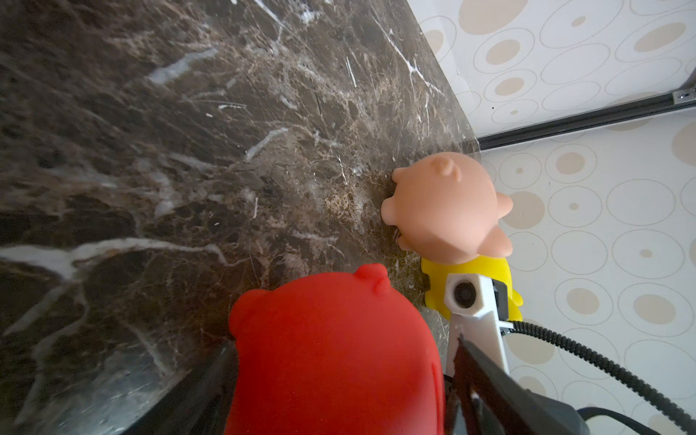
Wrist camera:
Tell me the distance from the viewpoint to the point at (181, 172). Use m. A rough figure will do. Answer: 0.12 meters or so.
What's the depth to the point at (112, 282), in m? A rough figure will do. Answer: The point at (112, 282) sits about 0.10 meters away.
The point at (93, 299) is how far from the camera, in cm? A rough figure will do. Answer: Looks like 10 centimeters.
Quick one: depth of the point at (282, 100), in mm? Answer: I'd estimate 172 millimeters.
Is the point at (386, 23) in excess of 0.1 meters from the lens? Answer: Yes.
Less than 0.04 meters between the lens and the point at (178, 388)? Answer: No.
